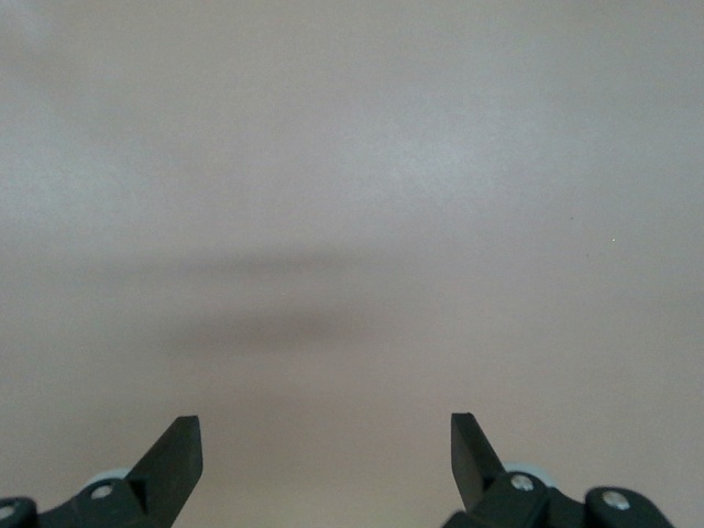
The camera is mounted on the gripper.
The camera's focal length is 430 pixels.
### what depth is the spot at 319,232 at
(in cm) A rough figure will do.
59 cm

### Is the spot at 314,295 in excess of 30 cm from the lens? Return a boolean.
true

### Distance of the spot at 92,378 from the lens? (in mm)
627 mm

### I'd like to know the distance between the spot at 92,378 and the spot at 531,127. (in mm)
717 mm

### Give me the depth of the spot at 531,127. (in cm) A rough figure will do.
56 cm

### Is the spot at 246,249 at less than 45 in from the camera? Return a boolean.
true

